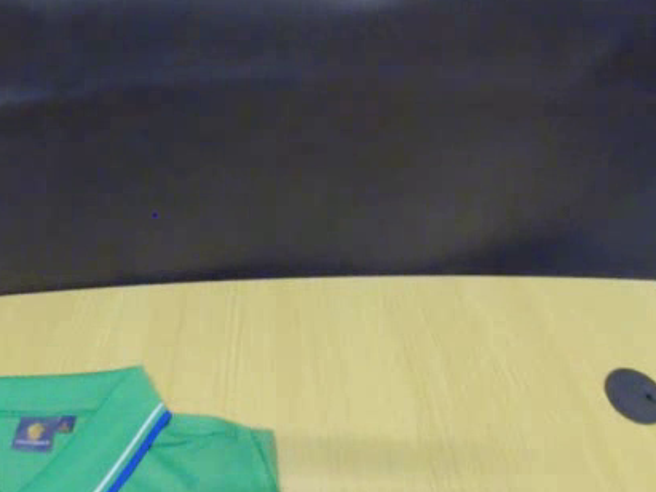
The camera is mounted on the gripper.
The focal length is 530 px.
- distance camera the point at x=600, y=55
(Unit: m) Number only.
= 0.309
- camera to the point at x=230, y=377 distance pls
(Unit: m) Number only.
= 0.314
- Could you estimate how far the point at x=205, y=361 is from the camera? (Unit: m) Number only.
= 0.327
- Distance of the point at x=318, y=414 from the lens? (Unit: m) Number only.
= 0.290
